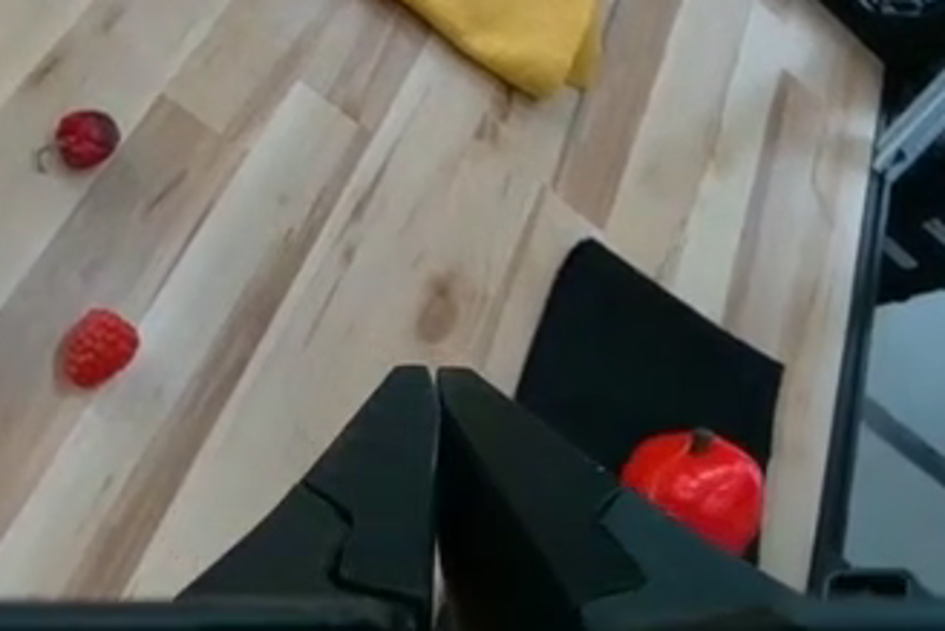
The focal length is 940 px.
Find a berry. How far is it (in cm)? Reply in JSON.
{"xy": [105, 341], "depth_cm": 32.4}
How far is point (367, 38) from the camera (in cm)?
45.2
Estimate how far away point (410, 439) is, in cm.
8.3
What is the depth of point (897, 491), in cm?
196.5
